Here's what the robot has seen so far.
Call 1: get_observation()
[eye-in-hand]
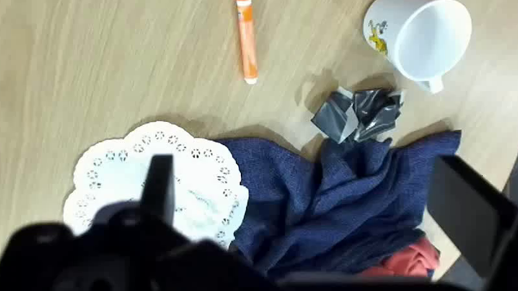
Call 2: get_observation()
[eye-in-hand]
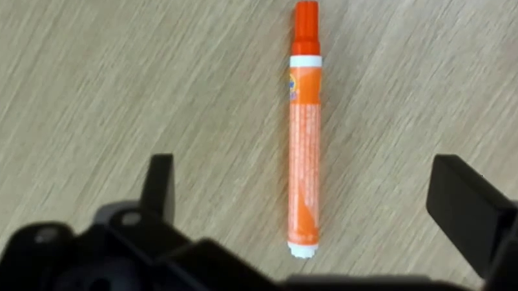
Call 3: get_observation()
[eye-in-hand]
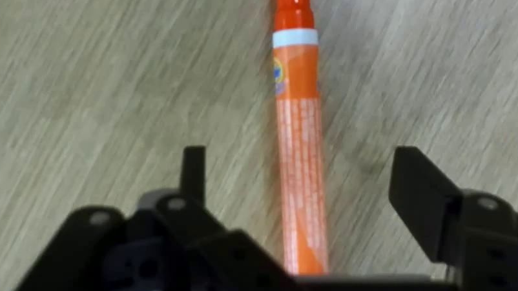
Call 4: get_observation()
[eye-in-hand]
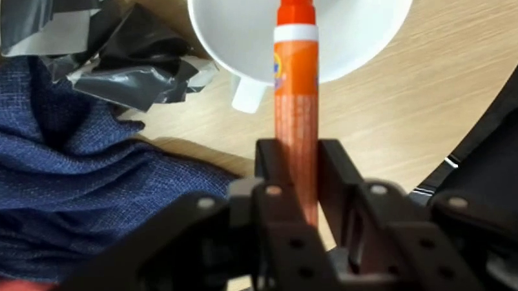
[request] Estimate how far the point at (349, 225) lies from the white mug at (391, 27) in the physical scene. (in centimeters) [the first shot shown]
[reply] 29.3
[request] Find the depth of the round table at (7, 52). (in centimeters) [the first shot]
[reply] 46.9
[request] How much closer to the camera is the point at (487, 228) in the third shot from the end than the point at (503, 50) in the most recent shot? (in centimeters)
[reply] 20.5
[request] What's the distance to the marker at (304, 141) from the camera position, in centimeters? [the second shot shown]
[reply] 24.2
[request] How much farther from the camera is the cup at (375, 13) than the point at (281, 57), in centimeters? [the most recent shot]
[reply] 5.6
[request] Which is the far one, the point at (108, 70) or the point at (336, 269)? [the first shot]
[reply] point at (336, 269)
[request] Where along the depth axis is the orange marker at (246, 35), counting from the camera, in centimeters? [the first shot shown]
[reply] 53.8
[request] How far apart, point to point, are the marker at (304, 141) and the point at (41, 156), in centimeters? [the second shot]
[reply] 14.4
